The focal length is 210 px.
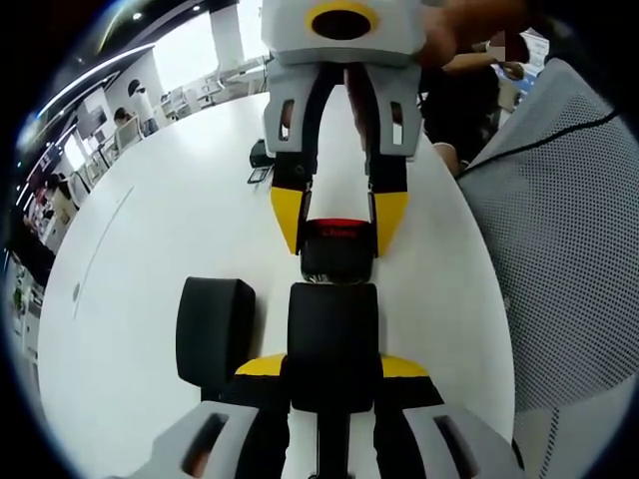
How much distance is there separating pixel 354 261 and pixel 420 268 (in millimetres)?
64

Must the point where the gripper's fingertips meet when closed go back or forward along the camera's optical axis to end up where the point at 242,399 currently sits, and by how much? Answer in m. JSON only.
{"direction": "back", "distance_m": 0.054}

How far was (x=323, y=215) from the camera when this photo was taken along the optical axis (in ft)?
0.643

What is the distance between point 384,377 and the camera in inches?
3.13

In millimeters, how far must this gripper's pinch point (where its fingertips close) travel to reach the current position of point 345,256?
62

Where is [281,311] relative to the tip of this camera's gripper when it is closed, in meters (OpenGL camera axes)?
(-0.039, 0.016, -0.033)

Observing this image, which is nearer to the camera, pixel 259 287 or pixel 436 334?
pixel 436 334

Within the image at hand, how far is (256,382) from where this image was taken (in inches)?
2.93

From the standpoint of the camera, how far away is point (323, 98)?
4.23 inches

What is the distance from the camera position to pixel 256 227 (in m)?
0.191

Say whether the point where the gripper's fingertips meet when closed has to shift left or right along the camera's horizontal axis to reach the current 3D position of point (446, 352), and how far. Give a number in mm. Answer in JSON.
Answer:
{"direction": "right", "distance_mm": 83}

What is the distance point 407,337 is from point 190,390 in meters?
0.173

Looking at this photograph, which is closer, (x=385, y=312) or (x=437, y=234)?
(x=385, y=312)

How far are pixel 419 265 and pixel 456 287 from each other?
3.8cm

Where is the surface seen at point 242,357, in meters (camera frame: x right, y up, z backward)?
(-0.057, -0.068, -0.119)

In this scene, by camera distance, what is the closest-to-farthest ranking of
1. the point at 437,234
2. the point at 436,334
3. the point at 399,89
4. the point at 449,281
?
the point at 399,89, the point at 436,334, the point at 449,281, the point at 437,234

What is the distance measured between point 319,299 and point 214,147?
339mm

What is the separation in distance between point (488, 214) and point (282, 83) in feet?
0.719

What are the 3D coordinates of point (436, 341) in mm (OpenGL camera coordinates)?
(79, -64, -132)

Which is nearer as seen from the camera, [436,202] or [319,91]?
[319,91]

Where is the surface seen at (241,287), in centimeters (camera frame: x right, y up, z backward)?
(-5.8, -2.2, -13.1)

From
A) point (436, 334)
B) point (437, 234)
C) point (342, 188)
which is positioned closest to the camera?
point (436, 334)

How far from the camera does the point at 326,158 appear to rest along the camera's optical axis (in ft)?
0.806

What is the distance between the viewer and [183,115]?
2.625 meters

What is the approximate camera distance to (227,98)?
8.884 feet

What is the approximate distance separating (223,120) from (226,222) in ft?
1.164

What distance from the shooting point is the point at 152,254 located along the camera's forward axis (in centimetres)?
18.0
